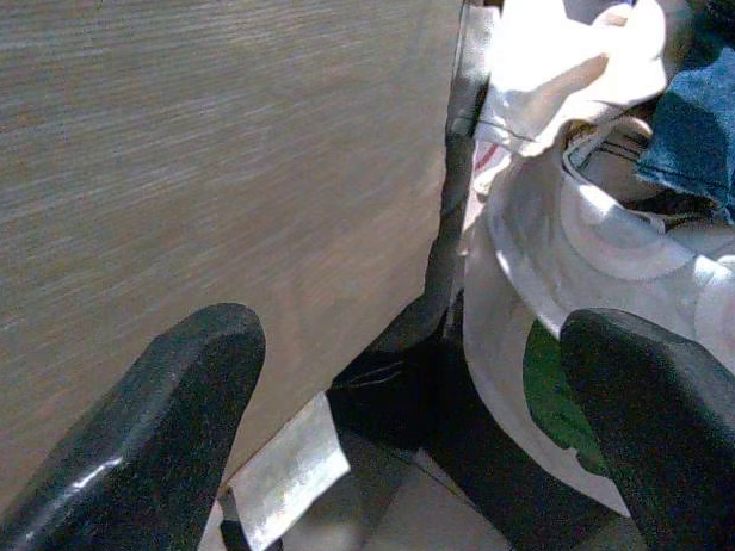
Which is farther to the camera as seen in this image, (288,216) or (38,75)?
(288,216)

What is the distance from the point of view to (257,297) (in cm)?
23.5

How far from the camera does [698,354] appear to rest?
0.072 metres

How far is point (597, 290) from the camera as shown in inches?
13.76

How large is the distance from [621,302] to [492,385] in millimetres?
225

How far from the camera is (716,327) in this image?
30.3 cm

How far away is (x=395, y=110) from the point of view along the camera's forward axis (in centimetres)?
26.5

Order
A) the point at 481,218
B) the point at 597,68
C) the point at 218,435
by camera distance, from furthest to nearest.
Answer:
1. the point at 481,218
2. the point at 597,68
3. the point at 218,435

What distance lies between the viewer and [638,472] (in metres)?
0.076

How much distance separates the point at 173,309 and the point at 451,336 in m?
0.485

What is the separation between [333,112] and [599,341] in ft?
0.551

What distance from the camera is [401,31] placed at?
23.7 centimetres

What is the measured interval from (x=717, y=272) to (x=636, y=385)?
10.87 inches

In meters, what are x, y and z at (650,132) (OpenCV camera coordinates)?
(0.171, -0.086, 0.288)

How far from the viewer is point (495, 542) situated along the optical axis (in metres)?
0.795

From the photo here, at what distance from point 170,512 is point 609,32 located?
0.354m

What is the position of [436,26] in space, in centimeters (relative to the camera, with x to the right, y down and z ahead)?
(3.8, -13.6, 26.3)

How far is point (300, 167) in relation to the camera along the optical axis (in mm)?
218

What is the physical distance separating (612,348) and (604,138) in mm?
285

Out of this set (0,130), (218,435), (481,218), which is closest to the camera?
(218,435)

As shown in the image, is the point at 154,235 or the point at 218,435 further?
the point at 154,235

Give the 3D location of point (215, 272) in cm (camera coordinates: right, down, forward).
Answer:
(-6.3, -0.1, 20.3)

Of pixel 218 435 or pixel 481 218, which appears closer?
pixel 218 435
